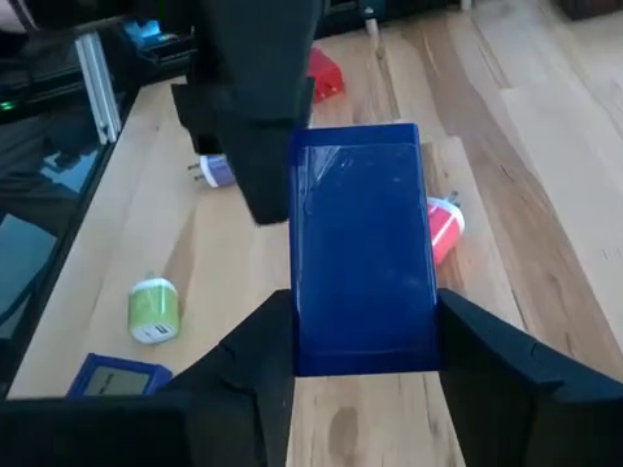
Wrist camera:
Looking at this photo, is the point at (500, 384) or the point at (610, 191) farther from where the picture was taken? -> The point at (610, 191).
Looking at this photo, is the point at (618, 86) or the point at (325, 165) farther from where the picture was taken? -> The point at (618, 86).
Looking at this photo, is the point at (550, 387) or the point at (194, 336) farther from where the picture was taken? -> The point at (194, 336).
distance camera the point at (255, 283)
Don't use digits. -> Thirty-one centimetres.
